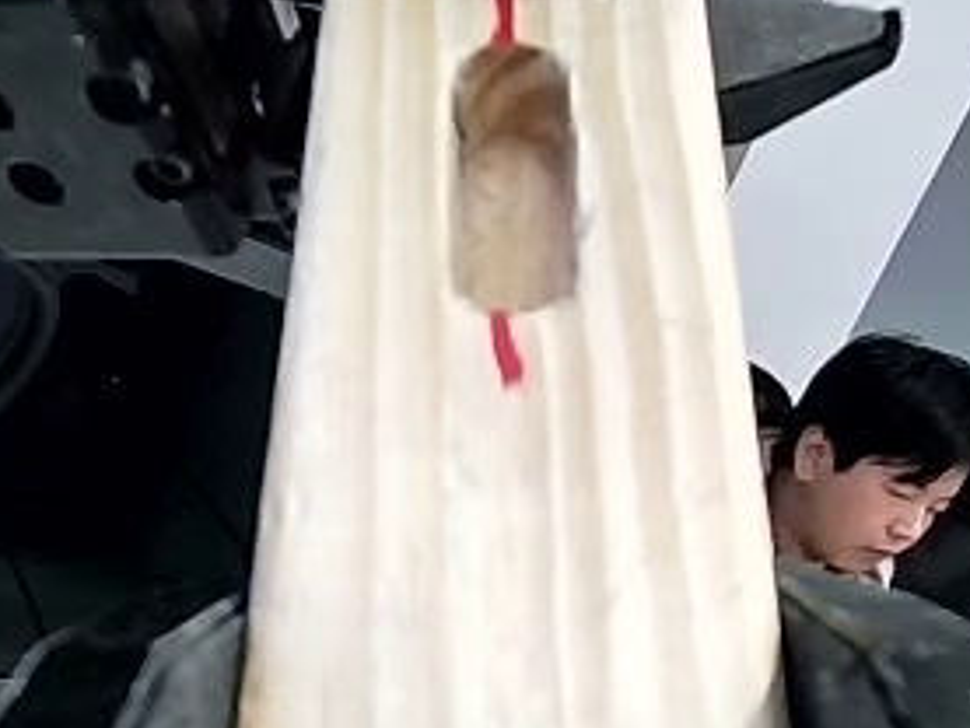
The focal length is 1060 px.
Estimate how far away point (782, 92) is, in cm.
13.0
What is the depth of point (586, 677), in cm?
7.8
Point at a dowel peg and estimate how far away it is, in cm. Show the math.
Pixel: (509, 180)
Edge pixels: (456, 178), (576, 178)
Apparent size = 576 - 456 = 120 px
Physical size ≈ 1.1 cm
Depth = focal length * physical size / apparent size = 1060 * 1.1 / 120 = 9.7 cm
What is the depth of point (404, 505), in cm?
8.4
